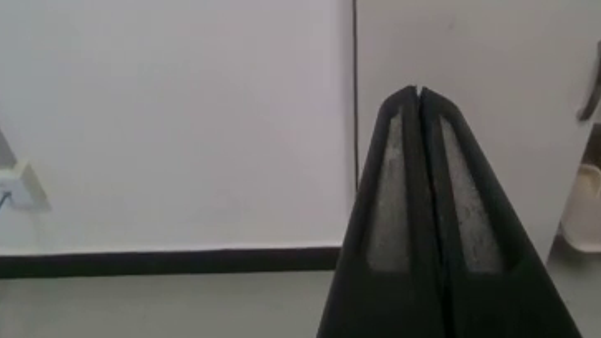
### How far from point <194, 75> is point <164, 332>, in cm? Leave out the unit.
49.6

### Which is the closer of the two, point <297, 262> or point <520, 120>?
point <520, 120>

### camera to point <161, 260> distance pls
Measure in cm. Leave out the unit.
108.8

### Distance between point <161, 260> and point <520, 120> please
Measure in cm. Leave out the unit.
79.1

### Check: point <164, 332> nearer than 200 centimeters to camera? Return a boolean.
true

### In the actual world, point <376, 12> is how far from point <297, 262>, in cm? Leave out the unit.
73.6

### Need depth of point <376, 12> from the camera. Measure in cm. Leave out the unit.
40.8

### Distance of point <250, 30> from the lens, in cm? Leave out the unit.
74.0

